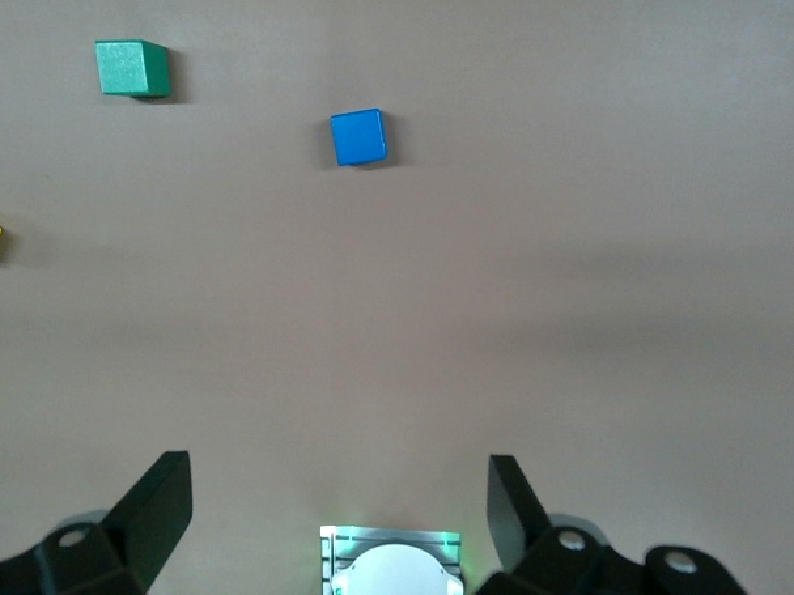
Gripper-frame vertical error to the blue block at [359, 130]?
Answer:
Up: 17 cm
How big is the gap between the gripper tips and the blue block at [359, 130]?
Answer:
About 39 cm
